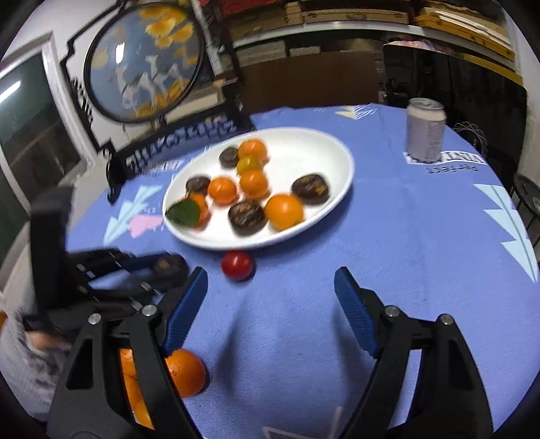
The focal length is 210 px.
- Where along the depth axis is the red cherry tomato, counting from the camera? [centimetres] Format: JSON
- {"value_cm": 17.4}
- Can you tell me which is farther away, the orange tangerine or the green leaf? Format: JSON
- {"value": "green leaf"}
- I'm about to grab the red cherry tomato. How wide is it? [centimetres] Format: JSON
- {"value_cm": 3.0}
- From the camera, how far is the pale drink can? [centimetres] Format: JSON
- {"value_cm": 21.2}
